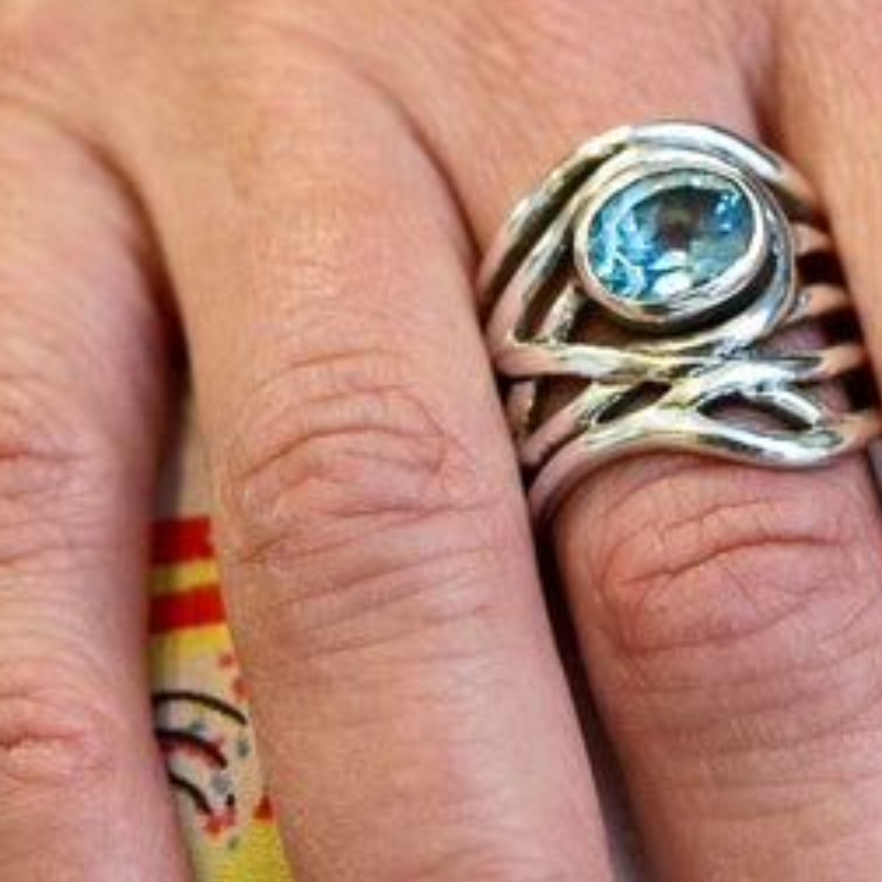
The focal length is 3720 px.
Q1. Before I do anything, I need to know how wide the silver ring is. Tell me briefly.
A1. The silver ring is roughly 2.2 cm across.

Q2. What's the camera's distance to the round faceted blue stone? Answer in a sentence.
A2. The camera depth at the round faceted blue stone is 21.3 cm.

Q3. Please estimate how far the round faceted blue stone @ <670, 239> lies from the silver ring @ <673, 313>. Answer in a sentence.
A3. As the crow flies, the round faceted blue stone @ <670, 239> to the silver ring @ <673, 313> is 0.5 cm.

